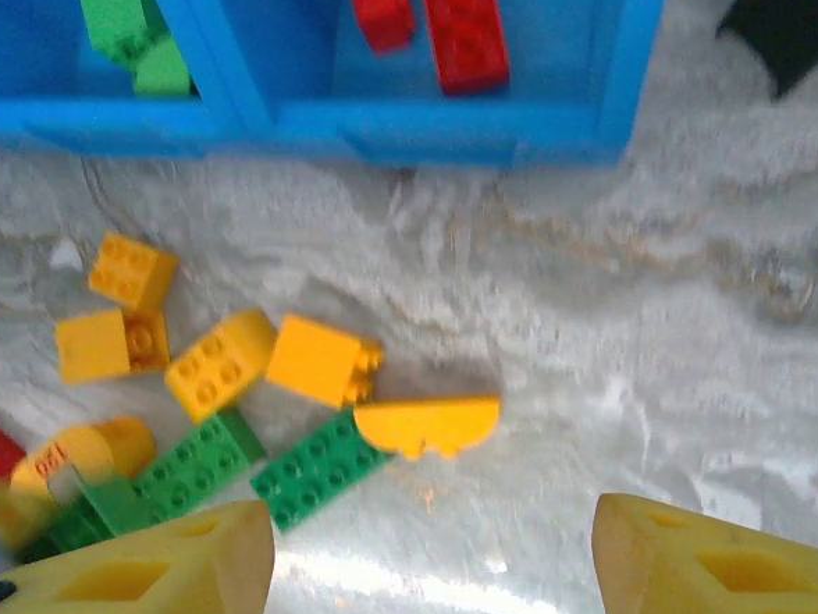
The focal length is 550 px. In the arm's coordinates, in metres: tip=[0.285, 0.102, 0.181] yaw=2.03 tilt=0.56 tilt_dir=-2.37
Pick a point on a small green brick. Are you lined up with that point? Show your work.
Small green brick: pixel (334, 457)
Going straight down, the gripper lands at: (493, 429)
Gap right in the image: about -0.074 m
Gap up in the image: about -0.015 m
Image right, in the arm's axes = (cos(yaw), sin(yaw)) = (cos(2.03), sin(2.03)) = (-0.443, 0.896)
Image up, in the arm's axes = (-sin(yaw), cos(yaw)) = (-0.896, -0.443)
Move = gap right * image right + gap up * image up = -0.074 * (-0.443, 0.896) + (-0.015) * (-0.896, -0.443) = (0.046, -0.060) m
New position = tip + move = (0.285, 0.102) + (0.046, -0.060) = (0.331, 0.042) m
Length of the move = sqrt(0.046^2 + (-0.060)^2) = 0.076 m
Lined up (within 0.02 m)? 0.076 >= 0.02, so no
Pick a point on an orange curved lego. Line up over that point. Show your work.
Orange curved lego: pixel (448, 428)
Going straight down, the gripper lands at: (493, 429)
Gap right in the image: about -0.019 m
Gap up in the image: about 0.000 m
Image right, in the arm's axes = (cos(yaw), sin(yaw)) = (cos(2.03), sin(2.03)) = (-0.443, 0.896)
Image up, in the arm's axes = (-sin(yaw), cos(yaw)) = (-0.896, -0.443)
Move = gap right * image right + gap up * image up = -0.019 * (-0.443, 0.896) + 0.000 * (-0.896, -0.443) = (0.008, -0.017) m
New position = tip + move = (0.285, 0.102) + (0.008, -0.017) = (0.293, 0.085) m
Length of the move = sqrt(0.008^2 + (-0.017)^2) = 0.019 m
Lined up before moving (within 0.02 m)? 0.019 < 0.02, so yes
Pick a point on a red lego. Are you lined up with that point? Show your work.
Red lego: pixel (463, 11)
Going straight down, the gripper lands at: (493, 429)
Gap right in the image: about -0.007 m
Gap up in the image: about 0.184 m
Image right, in the arm's axes = (cos(yaw), sin(yaw)) = (cos(2.03), sin(2.03)) = (-0.443, 0.896)
Image up, in the arm's axes = (-sin(yaw), cos(yaw)) = (-0.896, -0.443)
Move = gap right * image right + gap up * image up = -0.007 * (-0.443, 0.896) + 0.184 * (-0.896, -0.443) = (-0.162, -0.088) m
New position = tip + move = (0.285, 0.102) + (-0.162, -0.088) = (0.123, 0.014) m
Length of the move = sqrt((-0.162)^2 + (-0.088)^2) = 0.184 m
Lined up (within 0.02 m)? 0.184 >= 0.02, so no
